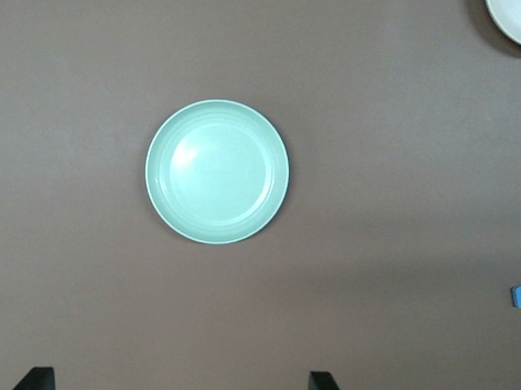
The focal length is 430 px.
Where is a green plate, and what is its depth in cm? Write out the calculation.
Location: (217, 171)
Edges: (144, 172), (289, 172)
Apparent span = 289 - 144 = 145 px
Real span ≈ 20.2 cm
Distance from the camera = focal length × real span / apparent span = 430 × 20.2 / 145 = 59.9 cm
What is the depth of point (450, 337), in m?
0.647
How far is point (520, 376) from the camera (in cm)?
65.1
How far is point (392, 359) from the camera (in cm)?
65.5
